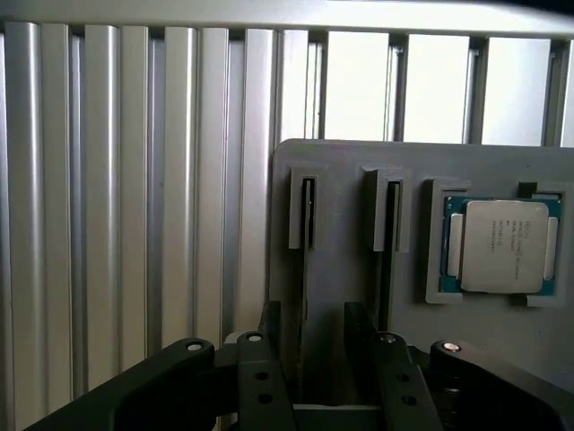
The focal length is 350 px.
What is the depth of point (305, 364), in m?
0.18
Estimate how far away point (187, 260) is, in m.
0.18
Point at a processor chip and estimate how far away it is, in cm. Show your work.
Position in the image: (505, 233)
Edge pixels: (500, 293), (507, 200)
Span in pixels = sqrt((507 - 500)^2 + (293 - 200)^2) = 93 px
True span ≈ 4.2 cm
Distance = focal length * true span / span in pixels = 350 * 4.2 / 93 = 15.8 cm
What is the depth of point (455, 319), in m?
0.18
